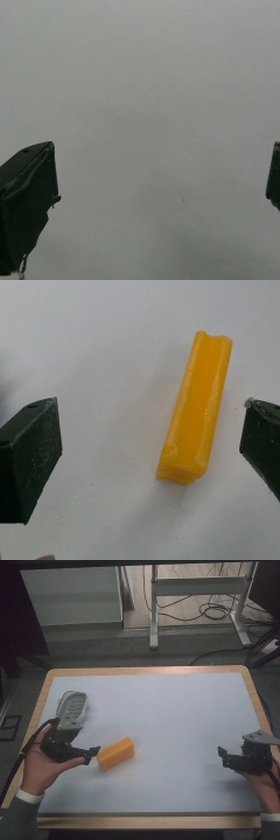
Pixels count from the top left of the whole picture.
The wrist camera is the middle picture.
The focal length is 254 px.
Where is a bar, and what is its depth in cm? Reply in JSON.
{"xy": [197, 409], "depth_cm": 16.9}
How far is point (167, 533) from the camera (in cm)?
20.3
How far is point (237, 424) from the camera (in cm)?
23.6
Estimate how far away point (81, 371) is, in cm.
26.5
